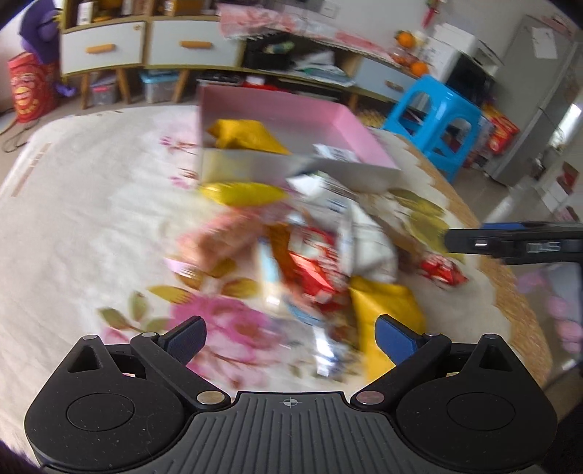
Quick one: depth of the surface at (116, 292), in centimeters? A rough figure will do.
around 18 cm
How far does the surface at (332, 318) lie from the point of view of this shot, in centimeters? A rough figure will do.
around 19 cm
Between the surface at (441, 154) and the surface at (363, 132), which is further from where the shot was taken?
the surface at (441, 154)
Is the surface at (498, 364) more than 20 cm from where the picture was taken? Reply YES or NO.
NO
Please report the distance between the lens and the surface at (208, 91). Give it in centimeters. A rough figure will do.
around 35 cm
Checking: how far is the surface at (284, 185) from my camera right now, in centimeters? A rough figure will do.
around 30 cm
